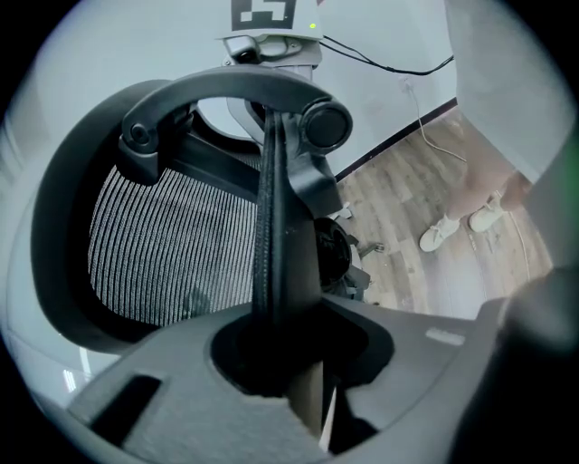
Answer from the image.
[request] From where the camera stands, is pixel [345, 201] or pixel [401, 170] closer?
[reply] Pixel [401, 170]
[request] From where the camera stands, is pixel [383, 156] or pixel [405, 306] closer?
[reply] Pixel [405, 306]
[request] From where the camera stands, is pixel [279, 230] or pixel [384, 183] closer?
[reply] Pixel [279, 230]
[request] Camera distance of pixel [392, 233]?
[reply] Roughly 823mm
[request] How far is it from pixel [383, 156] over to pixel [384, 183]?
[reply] Roughly 259mm
